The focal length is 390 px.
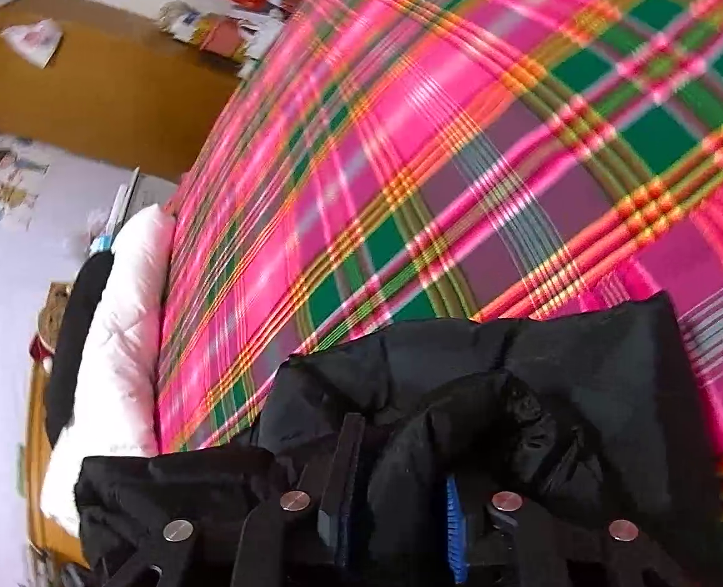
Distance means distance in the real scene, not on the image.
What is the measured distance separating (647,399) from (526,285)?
3.66 inches

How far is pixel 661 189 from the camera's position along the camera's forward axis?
138 millimetres

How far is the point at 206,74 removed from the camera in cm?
176.5

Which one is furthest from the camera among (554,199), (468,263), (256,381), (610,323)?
(256,381)

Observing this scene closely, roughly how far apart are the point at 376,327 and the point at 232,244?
38.3 cm

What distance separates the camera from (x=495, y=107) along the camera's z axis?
0.231 meters

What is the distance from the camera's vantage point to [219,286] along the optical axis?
1.901ft

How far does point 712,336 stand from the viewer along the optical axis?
109mm

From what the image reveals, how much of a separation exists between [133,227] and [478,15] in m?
1.045

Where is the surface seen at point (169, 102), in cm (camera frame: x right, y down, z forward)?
(-111.5, -111.2, 181.5)

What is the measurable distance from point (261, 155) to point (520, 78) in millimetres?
459

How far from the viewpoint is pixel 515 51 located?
22.6 cm

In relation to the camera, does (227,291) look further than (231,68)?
No

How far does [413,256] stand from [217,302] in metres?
0.405

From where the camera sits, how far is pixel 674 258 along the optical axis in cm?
13.0

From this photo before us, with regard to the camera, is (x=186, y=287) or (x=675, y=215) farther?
(x=186, y=287)

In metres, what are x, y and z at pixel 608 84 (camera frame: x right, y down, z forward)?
(0.139, -0.128, 0.166)

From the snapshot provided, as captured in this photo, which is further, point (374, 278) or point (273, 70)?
point (273, 70)

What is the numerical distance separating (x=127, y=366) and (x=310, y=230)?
682 mm

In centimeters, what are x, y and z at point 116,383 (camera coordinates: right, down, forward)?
(-57.5, 19.0, 74.1)

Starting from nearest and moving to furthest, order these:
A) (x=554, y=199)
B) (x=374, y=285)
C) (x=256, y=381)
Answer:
(x=554, y=199) → (x=374, y=285) → (x=256, y=381)

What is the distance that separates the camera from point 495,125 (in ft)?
0.748

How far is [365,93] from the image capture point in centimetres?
37.3
